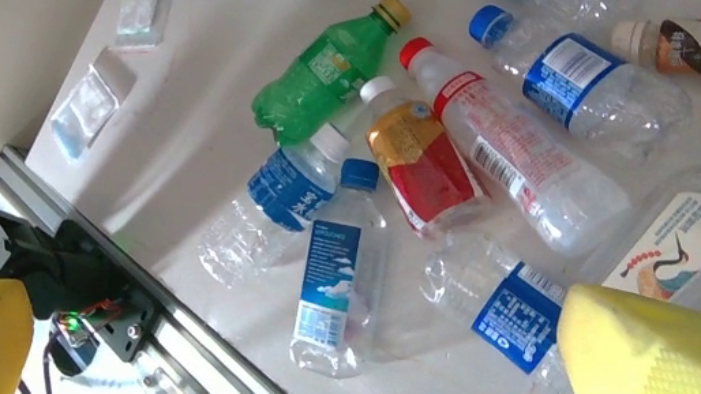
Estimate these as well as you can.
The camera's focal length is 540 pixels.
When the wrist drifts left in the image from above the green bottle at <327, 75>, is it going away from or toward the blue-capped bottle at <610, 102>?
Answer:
away from
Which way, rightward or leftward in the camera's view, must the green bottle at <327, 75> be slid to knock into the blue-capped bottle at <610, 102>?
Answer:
rightward
